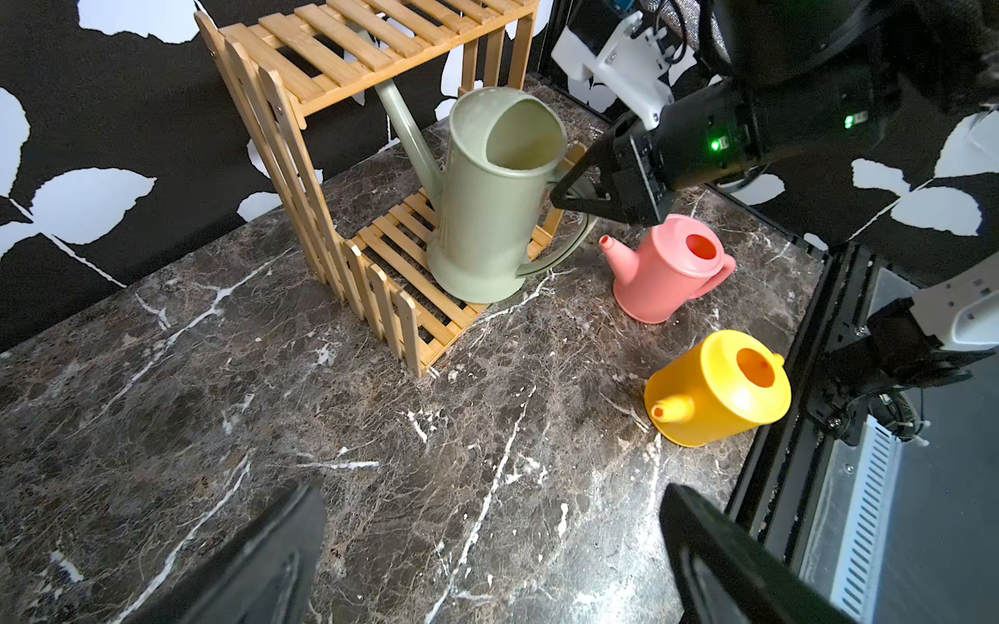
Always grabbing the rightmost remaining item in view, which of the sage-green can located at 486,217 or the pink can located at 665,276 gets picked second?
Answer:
the sage-green can
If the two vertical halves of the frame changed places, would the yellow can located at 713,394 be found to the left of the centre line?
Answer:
yes
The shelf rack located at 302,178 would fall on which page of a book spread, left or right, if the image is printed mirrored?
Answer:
right
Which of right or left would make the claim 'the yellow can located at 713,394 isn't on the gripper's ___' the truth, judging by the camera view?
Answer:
left
